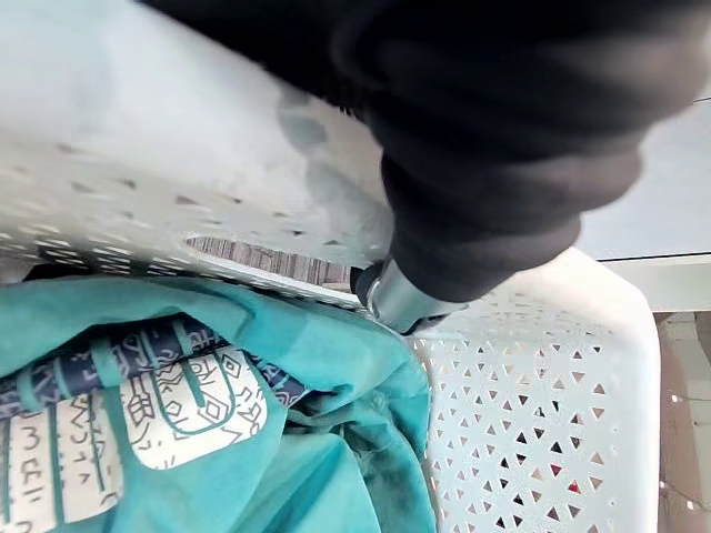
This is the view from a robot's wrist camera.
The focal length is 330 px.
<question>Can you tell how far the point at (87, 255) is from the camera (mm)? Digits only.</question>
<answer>121</answer>
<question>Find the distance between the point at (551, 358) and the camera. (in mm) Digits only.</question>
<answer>204</answer>
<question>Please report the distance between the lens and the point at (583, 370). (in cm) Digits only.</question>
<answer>19.3</answer>
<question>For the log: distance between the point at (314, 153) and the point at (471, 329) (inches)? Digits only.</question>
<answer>7.3</answer>
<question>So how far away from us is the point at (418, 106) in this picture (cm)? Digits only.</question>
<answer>4.8</answer>
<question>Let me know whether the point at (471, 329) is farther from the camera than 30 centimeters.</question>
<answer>no</answer>
